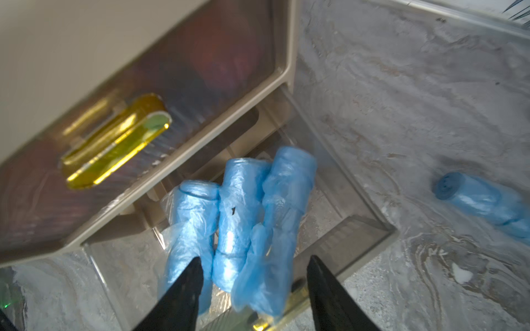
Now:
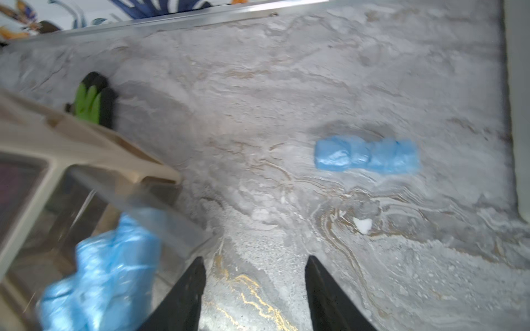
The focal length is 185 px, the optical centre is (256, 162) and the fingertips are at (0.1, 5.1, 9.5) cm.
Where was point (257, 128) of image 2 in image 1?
[382, 129]
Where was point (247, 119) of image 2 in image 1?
[374, 115]
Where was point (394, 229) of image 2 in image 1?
[494, 295]
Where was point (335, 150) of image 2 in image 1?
[482, 192]
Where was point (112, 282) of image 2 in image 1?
[261, 211]
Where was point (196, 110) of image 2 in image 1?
[322, 81]
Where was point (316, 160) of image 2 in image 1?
[450, 192]
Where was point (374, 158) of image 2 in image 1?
[521, 221]
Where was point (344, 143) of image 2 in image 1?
[494, 190]
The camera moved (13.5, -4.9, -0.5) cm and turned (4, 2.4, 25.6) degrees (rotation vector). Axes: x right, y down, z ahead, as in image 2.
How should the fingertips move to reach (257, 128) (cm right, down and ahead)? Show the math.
Same point in image 1: (382, 129)
Lens distortion: small
Without the rotation = (382, 129) rotated by (-4, -2.4, -25.6) degrees = (347, 95)
Disparity in x = 347 − 257 = 90 px
Pixels from centre = 347 − 256 = 91 px
Depth = (focal length × move right − pixels from centre × move ahead) ÷ disparity = (185 × 13.5 − 91 × (-0.5)) ÷ 90 = (2497.5 − (-45.5)) ÷ 90 = 2543 ÷ 90 = 28.3 cm
Right of the camera ≈ 0.2 cm
Down from the camera ≈ -4.8 cm
Offset = (right, down, depth) − fingertips = (0.2, -4.8, 28.3) − (0.1, 5.1, 9.5) = (0.1, -9.9, 18.8) cm
Between the fingers? no
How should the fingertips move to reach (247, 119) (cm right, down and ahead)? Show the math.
Same point in image 1: (374, 115)
Lens distortion: small
Without the rotation = (374, 115) rotated by (-4, -2.4, -25.6) degrees = (334, 87)
Disparity in x = 334 − 247 = 87 px
Pixels from centre = 334 − 256 = 78 px
Depth = (focal length × move right − pixels from centre × move ahead) ÷ disparity = (185 × 13.5 − 78 × (-0.5)) ÷ 87 = (2497.5 − (-39)) ÷ 87 = 2536.5 ÷ 87 = 29.2 cm
Right of the camera ≈ -1.5 cm
Down from the camera ≈ -6.3 cm
Offset = (right, down, depth) − fingertips = (-1.5, -6.3, 29.2) − (0.1, 5.1, 9.5) = (-1.6, -11.4, 19.7) cm
Between the fingers? no
